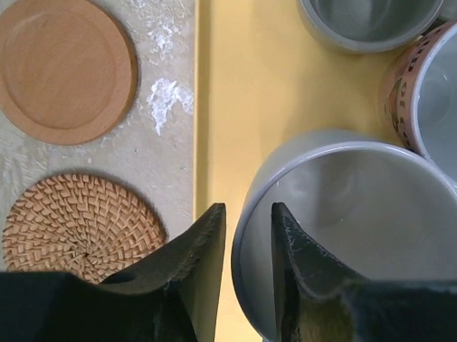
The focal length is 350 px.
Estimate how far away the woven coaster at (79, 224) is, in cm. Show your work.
Physical span ~ 10.3 cm
Edges: (8, 216), (166, 239)
Span in pixels = sqrt((166 - 8)**2 + (239 - 216)**2) = 160 px
Distance = focal length * physical span / span in pixels = 350 * 10.3 / 160 = 22.5 cm
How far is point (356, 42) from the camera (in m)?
0.154
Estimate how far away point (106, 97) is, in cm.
21.0
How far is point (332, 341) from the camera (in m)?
0.039
